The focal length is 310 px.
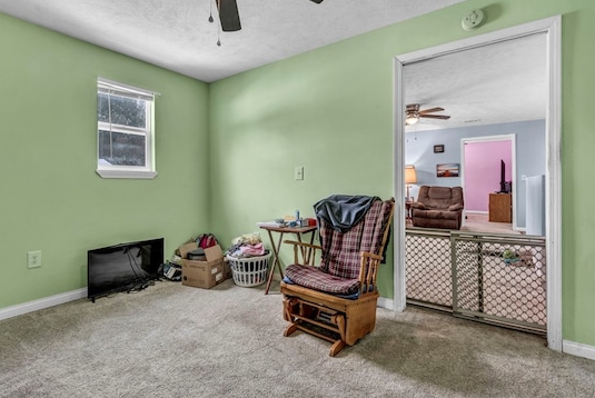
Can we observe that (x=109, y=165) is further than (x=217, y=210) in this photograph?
No

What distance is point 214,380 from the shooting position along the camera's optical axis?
1.62 m

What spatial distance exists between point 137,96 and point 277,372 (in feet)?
9.76

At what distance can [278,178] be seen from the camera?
330 centimetres

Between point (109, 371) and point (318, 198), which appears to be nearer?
point (109, 371)

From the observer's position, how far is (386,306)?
2625 millimetres

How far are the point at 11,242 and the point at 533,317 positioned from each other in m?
4.02

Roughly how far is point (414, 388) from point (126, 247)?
2705 millimetres

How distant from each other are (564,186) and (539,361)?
1055mm

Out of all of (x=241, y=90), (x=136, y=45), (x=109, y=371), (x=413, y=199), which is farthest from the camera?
(x=413, y=199)

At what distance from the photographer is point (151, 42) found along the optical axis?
2.75 m

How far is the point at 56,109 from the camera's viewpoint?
252 centimetres

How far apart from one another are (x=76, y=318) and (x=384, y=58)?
10.6ft

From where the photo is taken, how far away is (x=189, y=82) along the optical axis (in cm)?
366

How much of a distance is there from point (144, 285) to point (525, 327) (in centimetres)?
322

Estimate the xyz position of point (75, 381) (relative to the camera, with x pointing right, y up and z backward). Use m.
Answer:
(-1.17, -0.96, -1.57)

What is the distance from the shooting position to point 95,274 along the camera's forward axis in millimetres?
2723

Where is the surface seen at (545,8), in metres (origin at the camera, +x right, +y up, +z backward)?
(1.57, 1.22, -2.04)

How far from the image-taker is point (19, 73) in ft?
7.55

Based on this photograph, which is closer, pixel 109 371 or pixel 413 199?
pixel 109 371

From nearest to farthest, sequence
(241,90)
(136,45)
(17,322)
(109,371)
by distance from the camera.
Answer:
(109,371), (17,322), (136,45), (241,90)

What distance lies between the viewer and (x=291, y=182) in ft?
10.5

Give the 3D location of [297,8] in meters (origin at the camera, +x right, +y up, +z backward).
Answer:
(-0.01, 1.43, -2.29)
